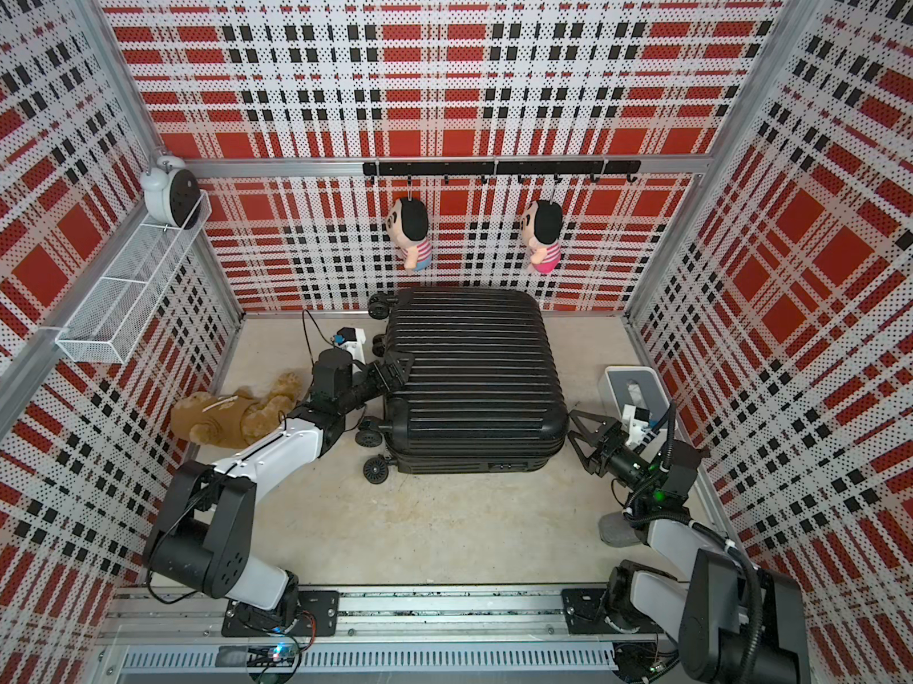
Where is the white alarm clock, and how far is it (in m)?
(173, 195), 0.789 m
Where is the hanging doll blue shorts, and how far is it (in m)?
(407, 219), 0.938 m
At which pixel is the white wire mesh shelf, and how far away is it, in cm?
(110, 322), 70.4 cm
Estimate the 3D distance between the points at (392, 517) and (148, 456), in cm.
52.8
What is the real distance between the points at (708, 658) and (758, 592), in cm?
10.5
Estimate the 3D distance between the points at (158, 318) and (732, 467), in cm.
128.7
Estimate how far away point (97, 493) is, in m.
0.736
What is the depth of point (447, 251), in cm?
113.7
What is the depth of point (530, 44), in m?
0.762
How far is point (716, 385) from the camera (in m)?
0.938
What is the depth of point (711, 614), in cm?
42.5
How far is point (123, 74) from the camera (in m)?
0.773
